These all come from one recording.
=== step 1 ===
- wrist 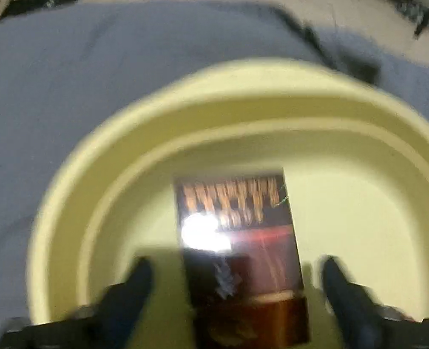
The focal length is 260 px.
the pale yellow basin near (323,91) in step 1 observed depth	120 mm
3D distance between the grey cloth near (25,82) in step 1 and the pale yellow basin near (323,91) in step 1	230 mm
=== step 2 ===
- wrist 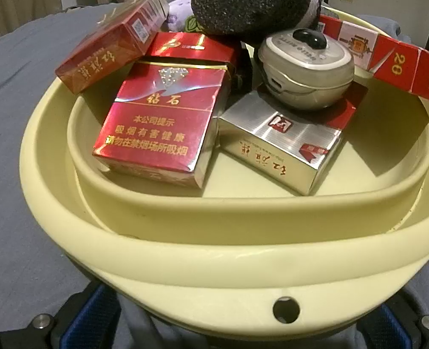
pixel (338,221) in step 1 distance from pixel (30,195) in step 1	188 mm
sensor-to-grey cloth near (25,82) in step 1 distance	174 mm
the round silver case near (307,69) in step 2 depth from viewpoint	99 mm
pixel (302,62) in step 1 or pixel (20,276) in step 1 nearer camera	pixel (20,276) in step 1
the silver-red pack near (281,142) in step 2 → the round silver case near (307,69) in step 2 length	35 mm
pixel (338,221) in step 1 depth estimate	130 mm
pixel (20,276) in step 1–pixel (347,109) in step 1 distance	212 mm
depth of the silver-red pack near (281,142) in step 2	112 mm
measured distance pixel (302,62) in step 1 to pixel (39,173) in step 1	195 mm
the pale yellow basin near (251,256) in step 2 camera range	62 mm
